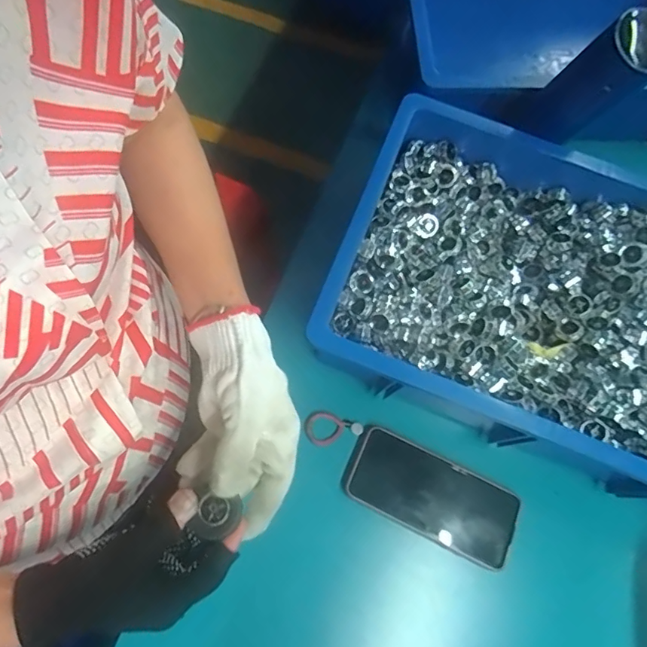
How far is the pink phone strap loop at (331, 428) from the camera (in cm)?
52.4
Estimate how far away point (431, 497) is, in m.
0.494
